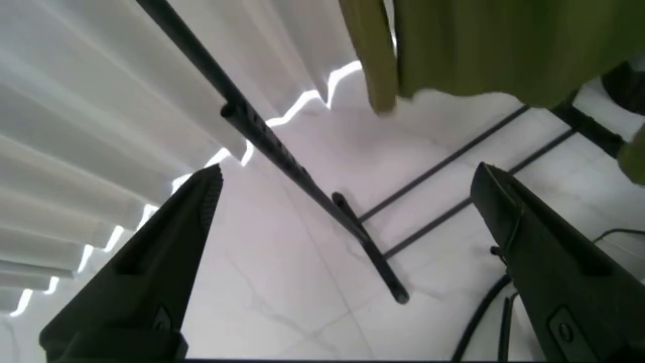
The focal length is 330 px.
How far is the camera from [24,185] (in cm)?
100.9

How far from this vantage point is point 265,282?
3.641 ft

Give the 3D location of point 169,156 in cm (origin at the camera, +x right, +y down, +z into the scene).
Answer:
(-58.6, -9.9, 127.9)

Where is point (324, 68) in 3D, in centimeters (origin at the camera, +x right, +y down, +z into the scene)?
(1.8, -44.8, 128.5)

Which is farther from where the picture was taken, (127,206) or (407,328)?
(127,206)

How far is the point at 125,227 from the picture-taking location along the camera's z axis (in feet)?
4.371

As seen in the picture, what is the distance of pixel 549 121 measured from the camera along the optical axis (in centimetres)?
98.9

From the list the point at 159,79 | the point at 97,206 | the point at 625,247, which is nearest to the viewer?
the point at 625,247

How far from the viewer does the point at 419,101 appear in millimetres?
1167

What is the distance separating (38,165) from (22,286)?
66.7 cm

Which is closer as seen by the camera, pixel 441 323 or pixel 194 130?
pixel 441 323

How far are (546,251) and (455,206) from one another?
0.905 meters

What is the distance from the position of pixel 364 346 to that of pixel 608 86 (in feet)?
3.322

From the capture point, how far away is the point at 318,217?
1.134 metres

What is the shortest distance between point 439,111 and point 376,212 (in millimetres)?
418

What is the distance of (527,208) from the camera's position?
0.548 ft

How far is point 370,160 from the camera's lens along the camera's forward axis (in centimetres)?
115.0

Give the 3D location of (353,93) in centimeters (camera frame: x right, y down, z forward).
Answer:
(13.3, -34.8, 128.4)

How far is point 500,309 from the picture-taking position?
855 millimetres

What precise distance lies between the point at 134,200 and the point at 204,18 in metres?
0.762

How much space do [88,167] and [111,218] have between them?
0.277 meters

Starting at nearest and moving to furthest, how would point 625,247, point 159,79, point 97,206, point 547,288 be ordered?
point 547,288 < point 625,247 < point 159,79 < point 97,206

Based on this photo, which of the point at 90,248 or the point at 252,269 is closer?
the point at 252,269
